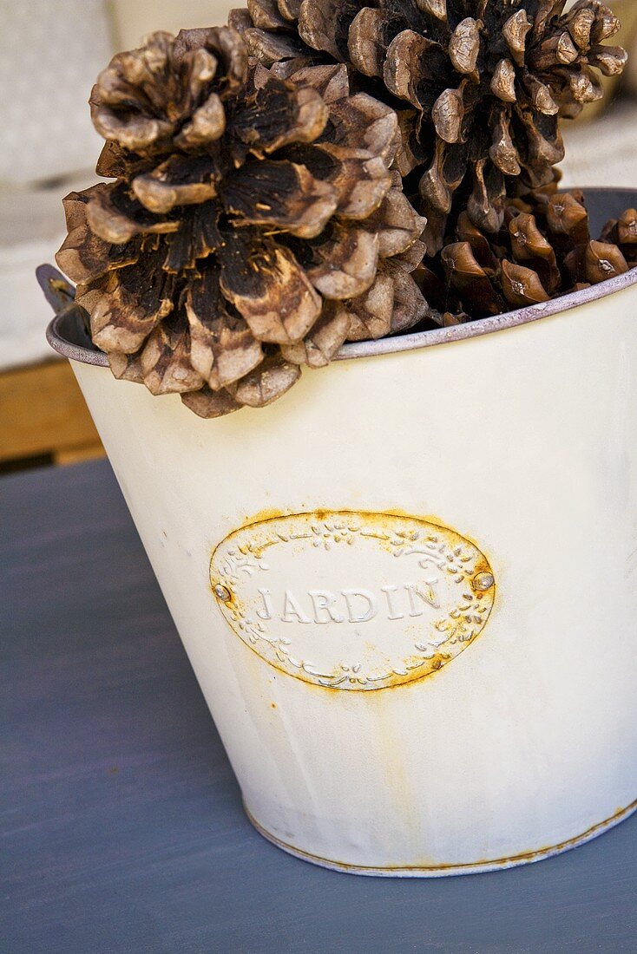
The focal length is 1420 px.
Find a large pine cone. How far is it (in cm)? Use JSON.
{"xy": [238, 221], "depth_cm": 35.4}
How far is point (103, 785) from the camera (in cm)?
50.8
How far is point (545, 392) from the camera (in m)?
0.377
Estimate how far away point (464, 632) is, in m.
0.398
